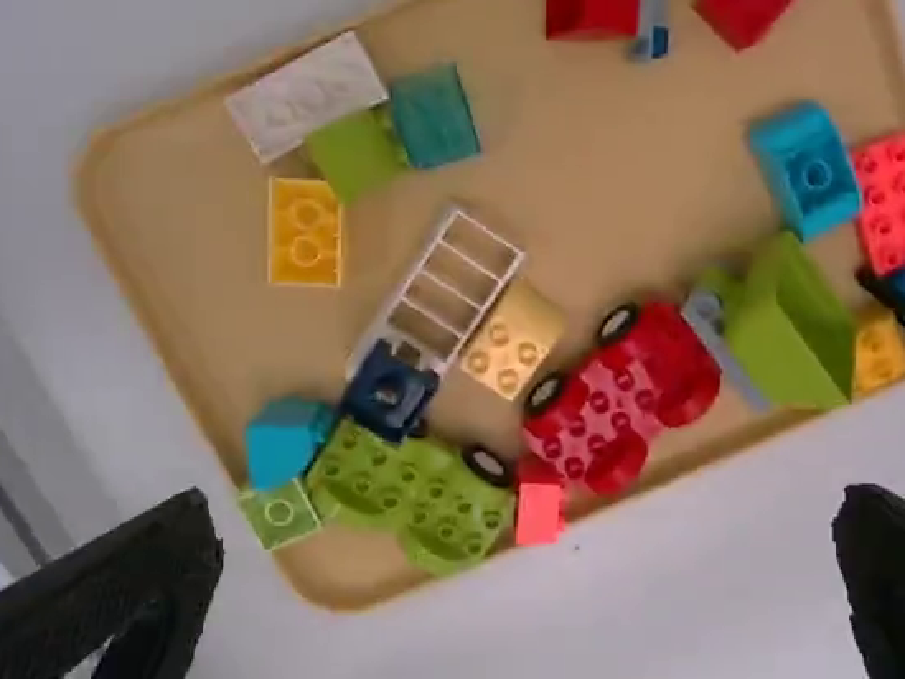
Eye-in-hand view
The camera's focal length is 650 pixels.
> Can I get the width of the rectangular yellow plastic block seen at [305, 210], in centimeters? Format: JSON
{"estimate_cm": 3.2}
> What's the overall length of the light blue block seen at [797, 144], in centimeters? Format: JSON
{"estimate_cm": 6.1}
> What's the overall length of the rectangular yellow plastic block seen at [305, 210], in centimeters? Format: JSON
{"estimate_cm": 4.7}
